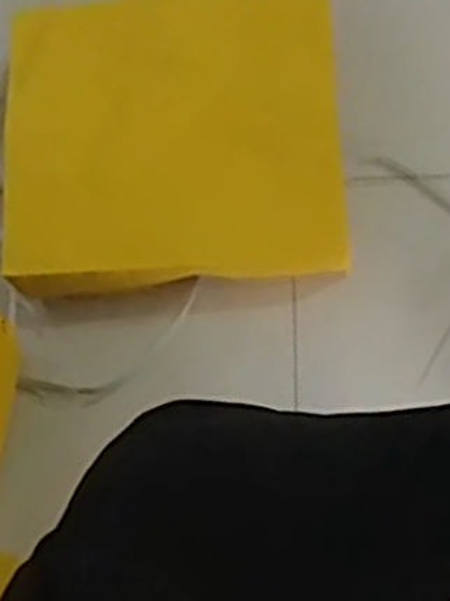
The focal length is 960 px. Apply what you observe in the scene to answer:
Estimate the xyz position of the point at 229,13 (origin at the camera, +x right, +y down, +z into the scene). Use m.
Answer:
(0.007, -0.271, 0.944)

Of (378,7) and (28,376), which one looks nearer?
(28,376)

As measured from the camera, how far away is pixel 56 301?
96.1 cm

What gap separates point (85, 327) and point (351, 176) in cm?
29.9

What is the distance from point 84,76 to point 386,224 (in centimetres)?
31.7

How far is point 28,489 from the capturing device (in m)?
0.896

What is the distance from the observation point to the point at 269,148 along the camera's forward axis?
917 millimetres

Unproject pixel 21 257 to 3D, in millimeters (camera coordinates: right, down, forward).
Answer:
(-179, -36, 886)

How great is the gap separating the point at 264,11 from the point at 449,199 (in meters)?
0.250

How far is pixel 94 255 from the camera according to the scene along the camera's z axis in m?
0.891

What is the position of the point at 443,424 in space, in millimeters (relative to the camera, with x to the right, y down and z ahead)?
(103, 58, 443)

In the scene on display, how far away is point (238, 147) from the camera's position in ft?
3.004

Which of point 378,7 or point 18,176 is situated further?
point 378,7

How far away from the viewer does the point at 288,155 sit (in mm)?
920

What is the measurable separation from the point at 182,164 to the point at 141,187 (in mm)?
43

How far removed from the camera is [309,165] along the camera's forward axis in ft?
3.031

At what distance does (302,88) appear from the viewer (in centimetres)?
92.5

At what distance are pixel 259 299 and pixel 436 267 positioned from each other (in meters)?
0.179

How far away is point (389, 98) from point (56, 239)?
0.439 m

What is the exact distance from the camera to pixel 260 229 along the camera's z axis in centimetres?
91.5
